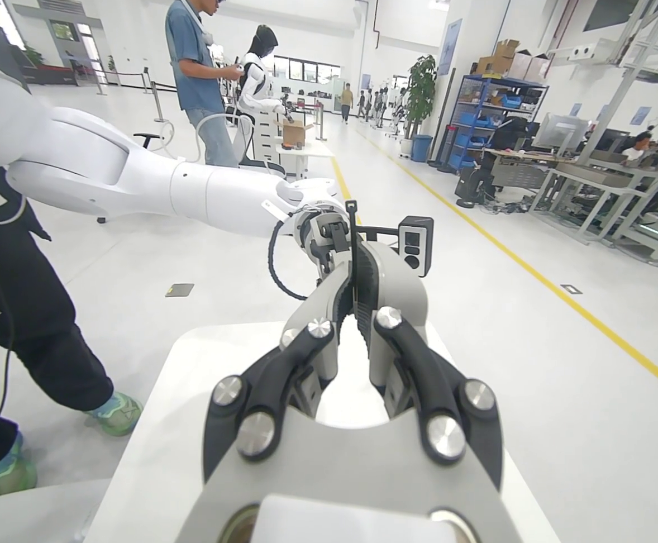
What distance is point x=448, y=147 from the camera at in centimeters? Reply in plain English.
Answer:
Point x=448, y=147 sits about 435 cm away.
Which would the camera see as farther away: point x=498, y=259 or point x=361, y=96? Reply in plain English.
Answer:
Point x=361, y=96 sits farther back.
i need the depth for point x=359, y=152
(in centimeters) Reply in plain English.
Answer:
It's about 501 cm away.
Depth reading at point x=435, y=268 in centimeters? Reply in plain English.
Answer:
Close to 201 cm.
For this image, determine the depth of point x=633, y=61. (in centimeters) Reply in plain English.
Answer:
It's 227 cm away.
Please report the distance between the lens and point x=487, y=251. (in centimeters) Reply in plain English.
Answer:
I'd say 229 cm.
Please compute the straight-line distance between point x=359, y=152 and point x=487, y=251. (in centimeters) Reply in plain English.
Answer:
Roughly 367 cm.
